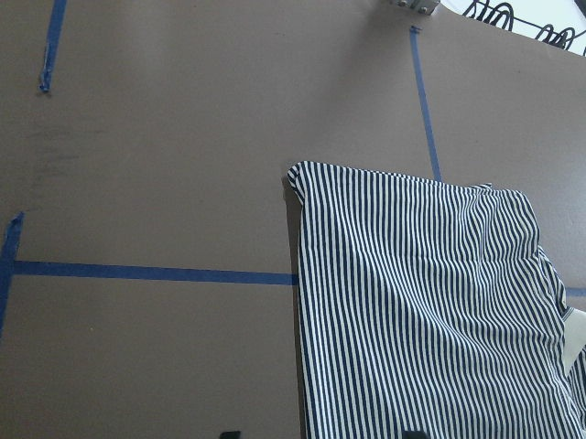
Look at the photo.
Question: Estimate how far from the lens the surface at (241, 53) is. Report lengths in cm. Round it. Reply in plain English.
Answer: The scene depth at the surface at (241, 53) is 44 centimeters.

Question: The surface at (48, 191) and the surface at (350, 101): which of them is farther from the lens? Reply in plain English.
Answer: For the surface at (48, 191) versus the surface at (350, 101), the deeper object is the surface at (350, 101).

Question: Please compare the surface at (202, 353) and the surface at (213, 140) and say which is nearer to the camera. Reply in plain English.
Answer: Out of the surface at (202, 353) and the surface at (213, 140), closest to the camera is the surface at (202, 353).

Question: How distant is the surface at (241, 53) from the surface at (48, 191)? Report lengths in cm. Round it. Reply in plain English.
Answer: A string stretched from the surface at (48, 191) to the surface at (241, 53) would measure 23 centimeters.

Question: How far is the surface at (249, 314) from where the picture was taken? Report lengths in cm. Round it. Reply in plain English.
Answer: The range from the camera to the surface at (249, 314) is 35 centimeters.

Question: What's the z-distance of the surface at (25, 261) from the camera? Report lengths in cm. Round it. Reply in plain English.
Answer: The surface at (25, 261) has a depth from the camera of 30 centimeters.

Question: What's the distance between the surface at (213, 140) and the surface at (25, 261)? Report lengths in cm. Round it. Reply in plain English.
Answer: A string stretched from the surface at (213, 140) to the surface at (25, 261) would measure 18 centimeters.

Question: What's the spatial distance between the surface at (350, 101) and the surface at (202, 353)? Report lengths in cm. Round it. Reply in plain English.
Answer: Taking depth into account, the surface at (350, 101) and the surface at (202, 353) are 31 centimeters apart.

